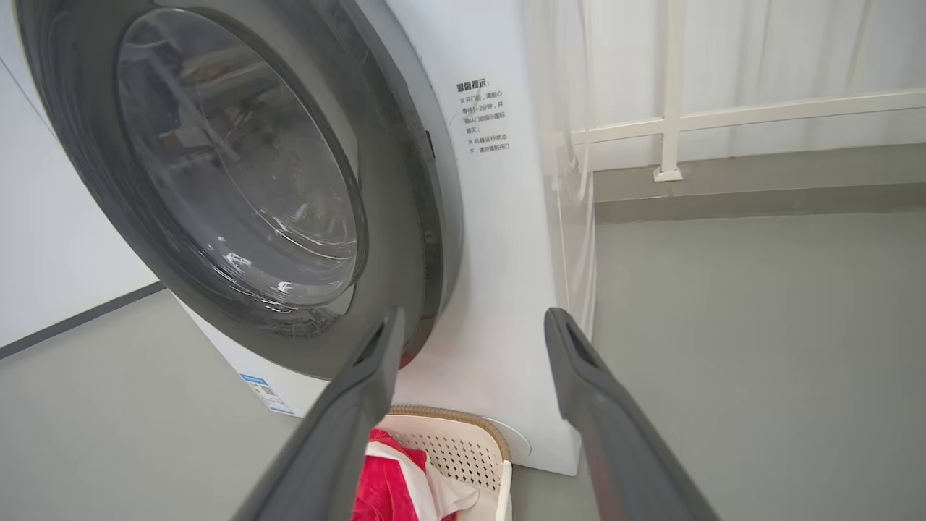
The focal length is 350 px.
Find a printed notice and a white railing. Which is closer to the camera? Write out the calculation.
Printed notice: at (483, 116), depth: about 23.9 cm
White railing: at (792, 113), depth: about 83.9 cm
Comparison: 23.9 < 83.9
Answer: printed notice
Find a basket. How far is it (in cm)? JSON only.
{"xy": [461, 440], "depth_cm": 45.9}
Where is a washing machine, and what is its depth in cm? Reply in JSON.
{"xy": [384, 187], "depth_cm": 24.9}
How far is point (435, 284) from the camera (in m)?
0.284
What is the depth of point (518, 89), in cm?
22.4
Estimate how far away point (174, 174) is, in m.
0.427
